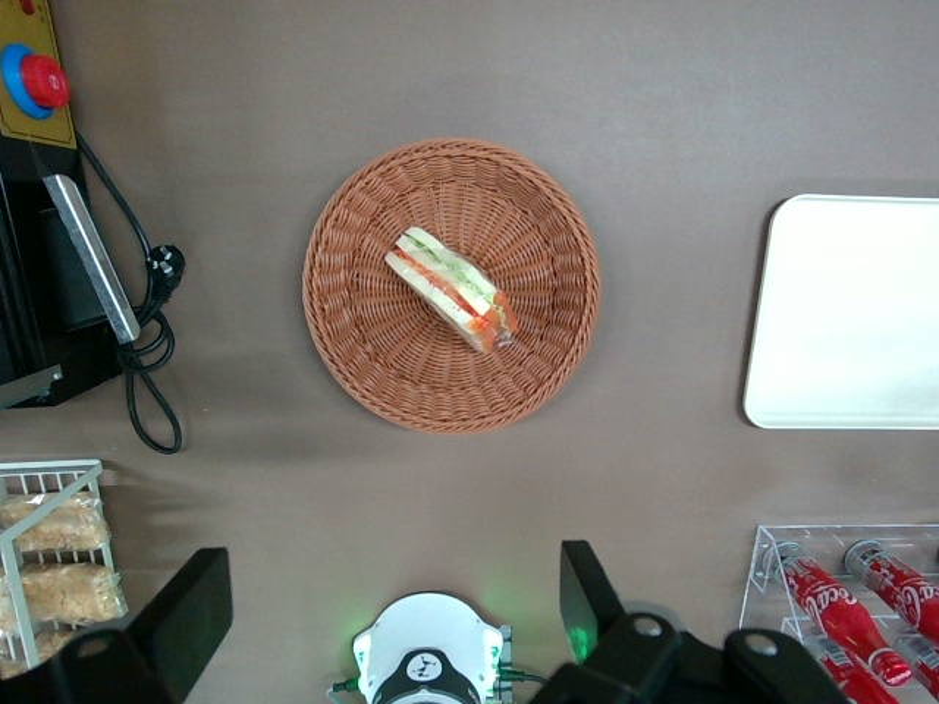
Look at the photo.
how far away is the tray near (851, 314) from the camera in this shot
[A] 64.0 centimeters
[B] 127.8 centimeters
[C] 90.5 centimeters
A
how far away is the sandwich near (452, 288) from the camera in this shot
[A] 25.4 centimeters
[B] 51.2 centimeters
B
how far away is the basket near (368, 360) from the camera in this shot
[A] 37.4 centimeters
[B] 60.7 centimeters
B
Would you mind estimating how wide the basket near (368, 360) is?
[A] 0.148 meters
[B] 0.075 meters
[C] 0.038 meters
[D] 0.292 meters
D
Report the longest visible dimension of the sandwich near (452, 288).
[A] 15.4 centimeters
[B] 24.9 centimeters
A
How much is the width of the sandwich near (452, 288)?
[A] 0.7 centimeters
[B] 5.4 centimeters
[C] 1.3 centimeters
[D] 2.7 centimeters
B
